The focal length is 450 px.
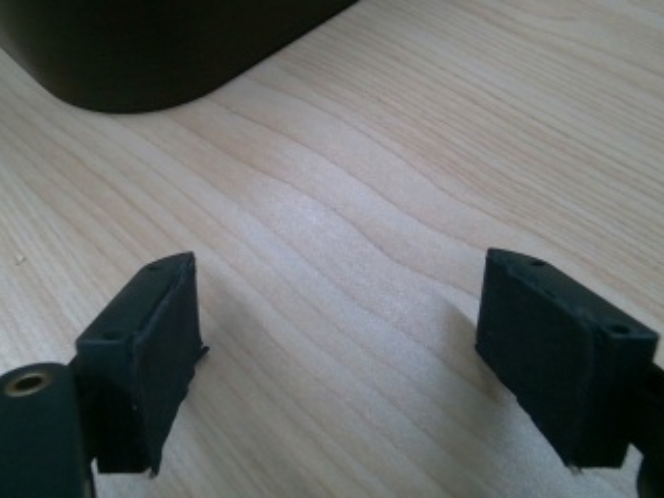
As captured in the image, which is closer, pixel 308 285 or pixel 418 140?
pixel 308 285

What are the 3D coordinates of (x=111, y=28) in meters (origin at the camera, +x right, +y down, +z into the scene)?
(-0.058, -0.058, 0.114)

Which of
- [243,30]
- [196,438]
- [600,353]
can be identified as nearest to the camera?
[600,353]

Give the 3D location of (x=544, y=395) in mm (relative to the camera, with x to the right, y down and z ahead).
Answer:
(34, 23, 74)

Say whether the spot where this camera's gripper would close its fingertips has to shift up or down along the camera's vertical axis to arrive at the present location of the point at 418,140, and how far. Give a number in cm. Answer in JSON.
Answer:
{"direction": "up", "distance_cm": 4.0}

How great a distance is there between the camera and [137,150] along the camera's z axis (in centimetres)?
13.2

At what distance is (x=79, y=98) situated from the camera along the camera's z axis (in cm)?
13.4

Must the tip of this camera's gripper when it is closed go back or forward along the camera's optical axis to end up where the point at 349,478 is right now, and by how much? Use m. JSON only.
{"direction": "back", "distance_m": 0.021}

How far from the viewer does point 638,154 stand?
5.53 inches

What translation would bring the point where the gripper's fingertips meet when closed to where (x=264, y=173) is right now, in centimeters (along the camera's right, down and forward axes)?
(-2.0, -2.8, 1.7)

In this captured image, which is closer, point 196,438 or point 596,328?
point 596,328

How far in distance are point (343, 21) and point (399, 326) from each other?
11.9cm

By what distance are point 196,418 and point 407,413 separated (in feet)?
0.150

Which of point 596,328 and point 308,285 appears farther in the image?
point 308,285

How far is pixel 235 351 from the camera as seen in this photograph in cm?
10.3

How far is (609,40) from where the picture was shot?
168mm

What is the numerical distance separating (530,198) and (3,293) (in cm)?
14.2

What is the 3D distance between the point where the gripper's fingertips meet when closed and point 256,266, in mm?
20

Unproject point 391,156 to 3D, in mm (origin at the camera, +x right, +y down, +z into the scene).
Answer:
(17, -27, 135)

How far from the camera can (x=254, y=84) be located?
149mm

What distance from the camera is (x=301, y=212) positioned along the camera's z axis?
0.405ft

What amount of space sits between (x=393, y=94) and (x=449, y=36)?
39 millimetres

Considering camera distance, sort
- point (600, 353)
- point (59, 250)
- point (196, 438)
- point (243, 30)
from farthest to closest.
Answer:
point (243, 30) > point (59, 250) > point (196, 438) > point (600, 353)

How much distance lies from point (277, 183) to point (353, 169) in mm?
23

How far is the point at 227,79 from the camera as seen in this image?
0.146m

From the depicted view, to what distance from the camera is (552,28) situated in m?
0.171

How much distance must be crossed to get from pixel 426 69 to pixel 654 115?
0.238 ft
